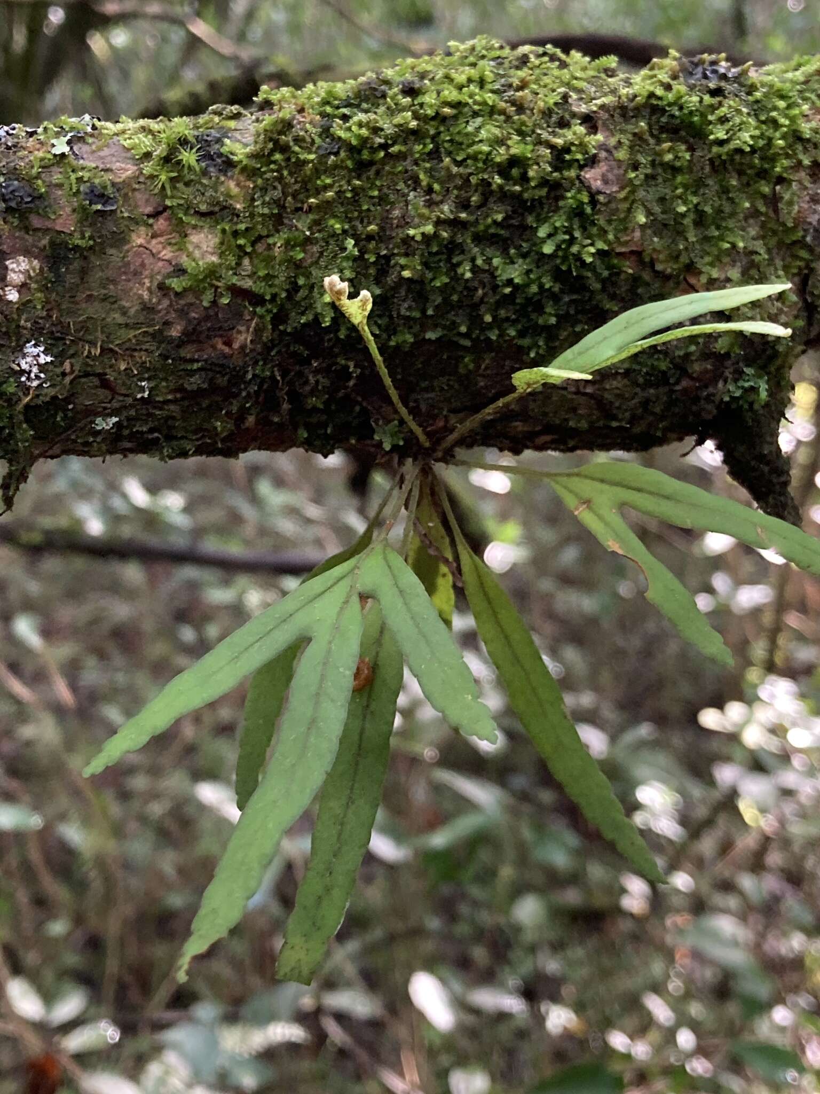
(1) How far does the camera sit from the narrow fern leaflet seen at x=289, y=765?
Solution: About 7.8 inches.
(2) Please work out how wide the narrow fern leaflet seen at x=289, y=765 is.
Solution: About 0.4 inches.
(3) how big is the narrow fern leaflet seen at x=289, y=765 lengthwise
Solution: About 3.5 inches.
